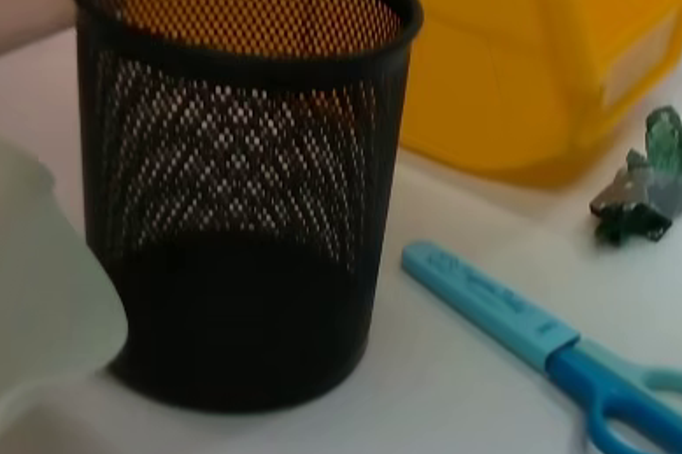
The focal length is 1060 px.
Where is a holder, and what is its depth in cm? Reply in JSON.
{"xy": [242, 179], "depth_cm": 25.0}
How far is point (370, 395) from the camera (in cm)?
30.4
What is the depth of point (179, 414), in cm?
28.5
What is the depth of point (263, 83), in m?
0.232
